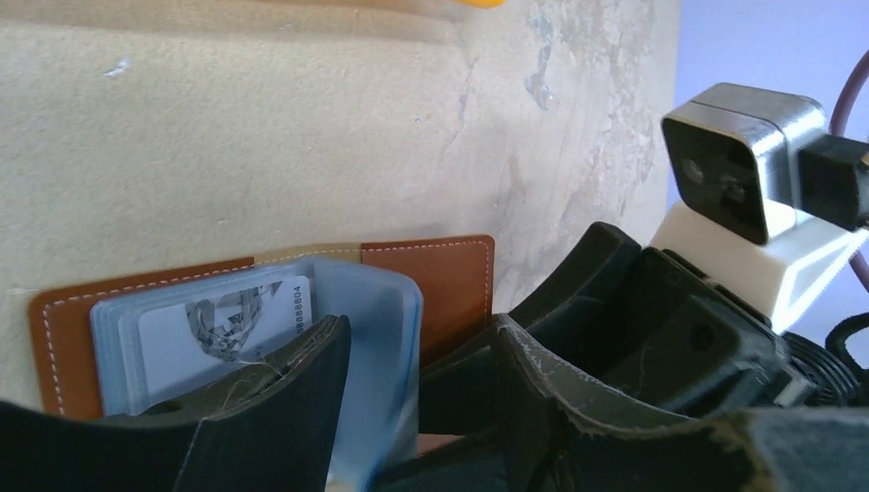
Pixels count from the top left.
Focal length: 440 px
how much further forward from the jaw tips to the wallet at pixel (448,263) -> 4.2 centimetres
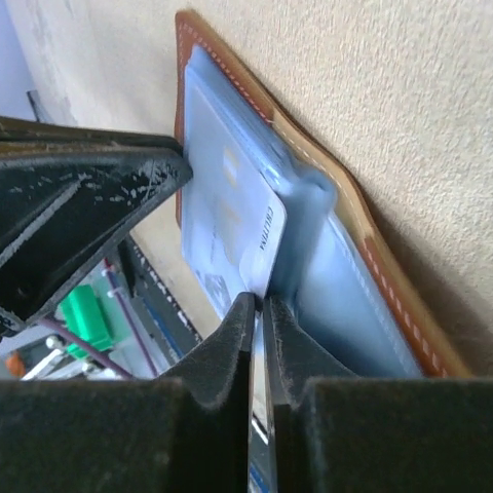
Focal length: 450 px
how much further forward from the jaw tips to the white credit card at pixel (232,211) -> 1.4 centimetres
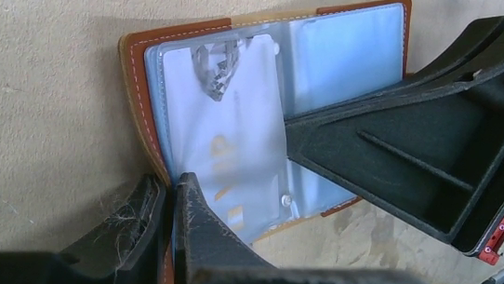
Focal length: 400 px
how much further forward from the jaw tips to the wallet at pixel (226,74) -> 3.0 centimetres
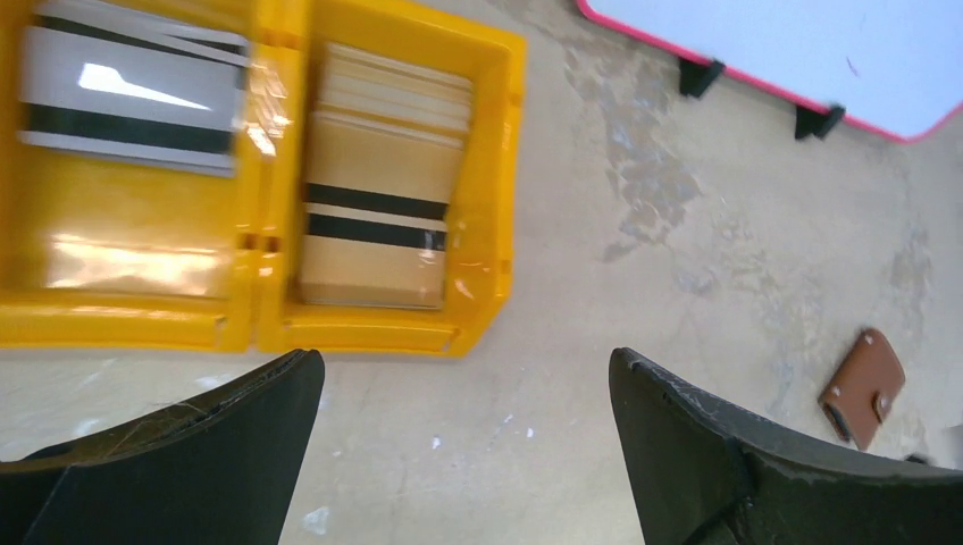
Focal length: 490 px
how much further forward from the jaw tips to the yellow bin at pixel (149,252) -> 10.1 centimetres
